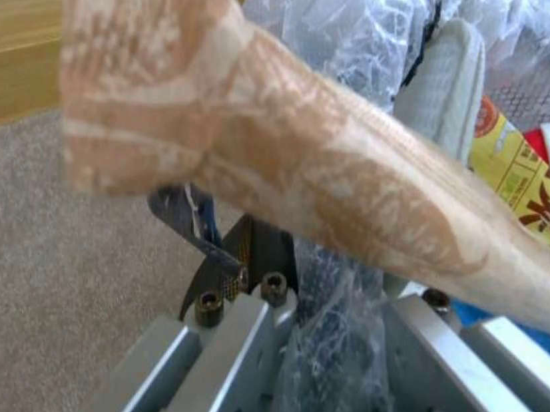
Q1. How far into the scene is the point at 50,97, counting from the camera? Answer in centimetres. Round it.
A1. approximately 47 cm

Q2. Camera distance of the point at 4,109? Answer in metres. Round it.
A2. approximately 0.44 m

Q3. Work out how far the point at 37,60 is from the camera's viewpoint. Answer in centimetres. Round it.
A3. approximately 43 cm

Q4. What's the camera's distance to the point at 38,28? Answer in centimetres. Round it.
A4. approximately 43 cm

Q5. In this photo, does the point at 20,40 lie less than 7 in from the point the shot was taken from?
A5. no

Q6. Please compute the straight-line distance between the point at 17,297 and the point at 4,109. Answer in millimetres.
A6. approximately 208 mm

